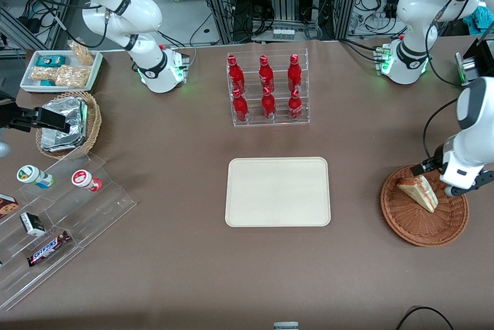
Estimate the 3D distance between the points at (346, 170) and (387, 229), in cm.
25.1
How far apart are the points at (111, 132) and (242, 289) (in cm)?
83.1
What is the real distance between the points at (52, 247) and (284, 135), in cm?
90.1
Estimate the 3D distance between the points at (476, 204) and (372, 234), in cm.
39.1
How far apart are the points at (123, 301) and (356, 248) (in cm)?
79.3
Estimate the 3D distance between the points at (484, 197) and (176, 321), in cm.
112.7
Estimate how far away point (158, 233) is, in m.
1.078
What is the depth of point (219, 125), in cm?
123.6
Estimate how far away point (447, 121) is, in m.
1.190
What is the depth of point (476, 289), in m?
0.960
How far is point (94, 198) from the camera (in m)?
1.133
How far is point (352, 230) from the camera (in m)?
1.049
